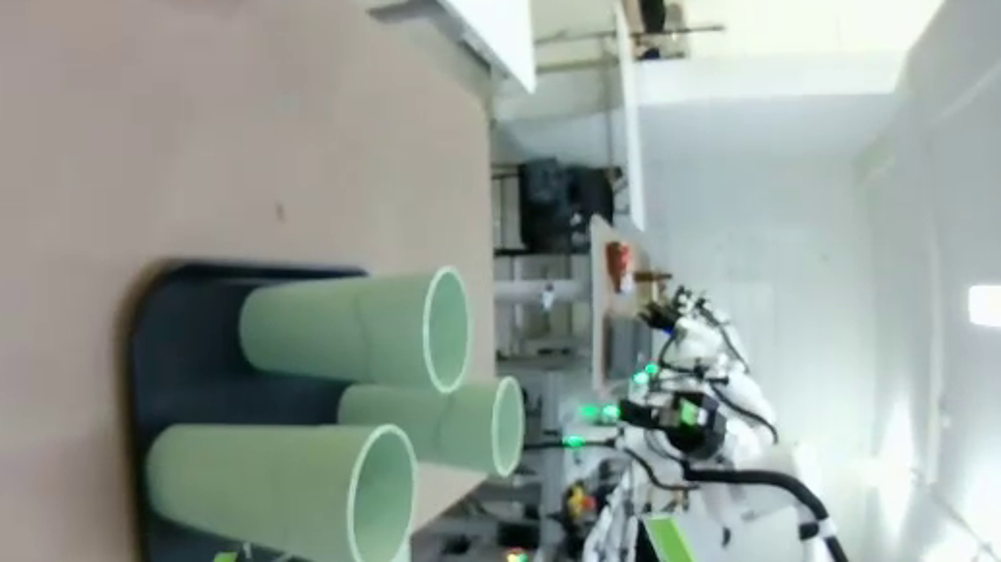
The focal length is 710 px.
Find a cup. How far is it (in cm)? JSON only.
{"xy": [325, 493], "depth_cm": 36.5}
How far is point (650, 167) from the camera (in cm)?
504.7
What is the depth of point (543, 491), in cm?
220.8
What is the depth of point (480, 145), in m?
1.067
